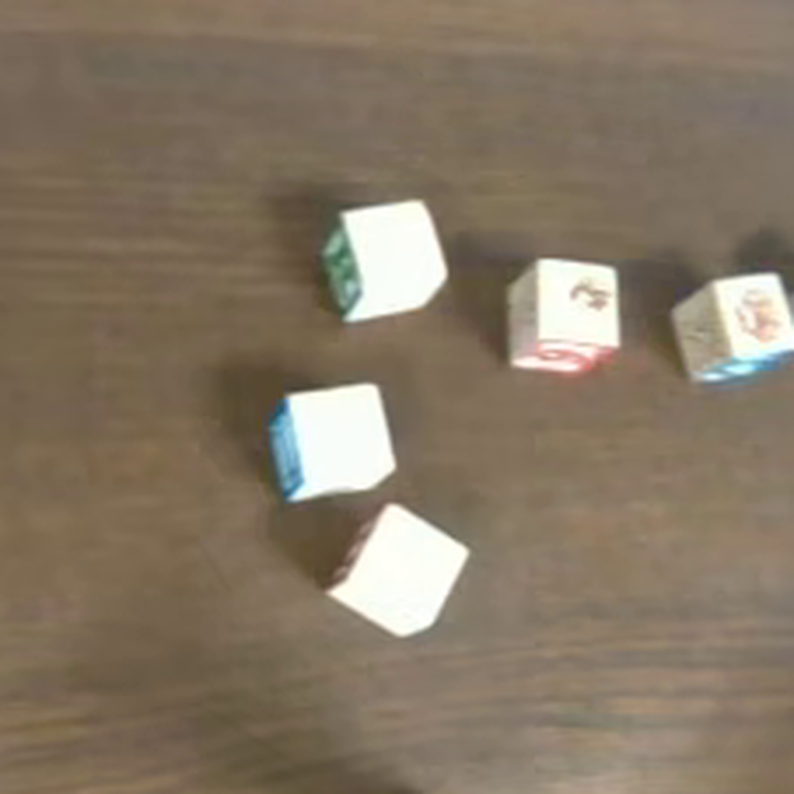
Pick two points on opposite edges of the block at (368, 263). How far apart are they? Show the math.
True size: about 3.9 cm
Edge pixels: (330, 273), (438, 246)
Apparent size = sqrt((438 - 330)^2 + (273 - 246)^2) = 111 px
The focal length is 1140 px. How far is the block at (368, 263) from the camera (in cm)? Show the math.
Depth = focal length * true size / apparent size = 1140 * 3.9 / 111 = 40.1 cm
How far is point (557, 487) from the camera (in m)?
0.421
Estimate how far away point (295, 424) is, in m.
0.368
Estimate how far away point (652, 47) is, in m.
0.472
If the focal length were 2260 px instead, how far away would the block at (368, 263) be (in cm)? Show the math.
Depth = focal length * true size / apparent size = 2260 * 3.9 / 111 = 79.4 cm
